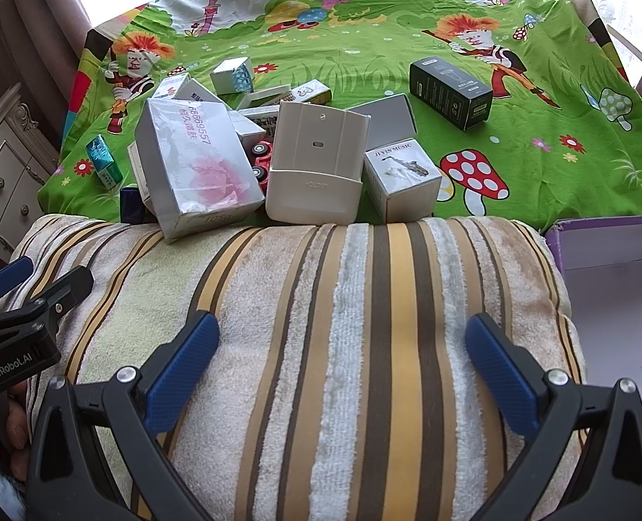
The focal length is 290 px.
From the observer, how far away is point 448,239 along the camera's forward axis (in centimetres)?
13.1

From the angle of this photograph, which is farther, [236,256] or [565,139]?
[565,139]

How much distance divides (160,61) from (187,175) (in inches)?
17.60

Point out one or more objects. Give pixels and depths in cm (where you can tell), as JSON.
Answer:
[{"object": "purple bin", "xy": [638, 313]}, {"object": "worktop", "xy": [553, 89], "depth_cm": 24.9}, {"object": "striped cushion", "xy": [338, 313], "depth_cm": 10.6}, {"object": "music box", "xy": [402, 179], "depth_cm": 17.2}, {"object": "beige holder", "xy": [314, 170], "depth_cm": 19.2}]

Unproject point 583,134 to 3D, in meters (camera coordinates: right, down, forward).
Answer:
(0.305, -0.139, 0.216)

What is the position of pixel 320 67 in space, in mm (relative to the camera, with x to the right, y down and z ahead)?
(-4, -245, 319)

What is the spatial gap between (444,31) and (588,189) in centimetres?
34.8

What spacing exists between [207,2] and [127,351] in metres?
0.69

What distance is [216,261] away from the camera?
0.14 meters

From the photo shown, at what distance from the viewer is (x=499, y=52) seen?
0.986 feet

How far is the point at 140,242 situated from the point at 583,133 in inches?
17.57

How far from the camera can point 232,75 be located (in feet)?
0.85

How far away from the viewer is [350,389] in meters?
0.09

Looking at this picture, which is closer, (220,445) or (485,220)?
(220,445)

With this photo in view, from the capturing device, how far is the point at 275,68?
1.105 ft

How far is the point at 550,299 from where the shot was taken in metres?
0.10

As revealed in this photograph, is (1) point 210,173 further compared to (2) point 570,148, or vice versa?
(2) point 570,148

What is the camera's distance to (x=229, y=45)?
1.357 ft
